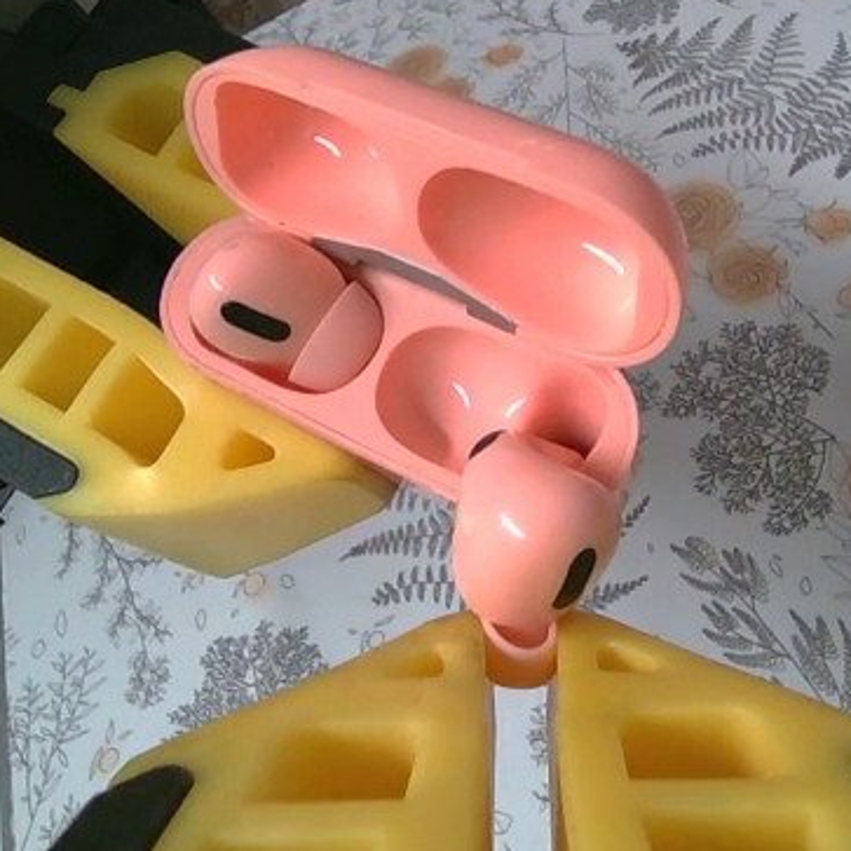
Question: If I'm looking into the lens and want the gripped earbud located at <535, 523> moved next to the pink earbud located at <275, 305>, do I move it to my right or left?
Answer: Right.

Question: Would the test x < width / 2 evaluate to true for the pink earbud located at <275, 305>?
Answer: Yes.

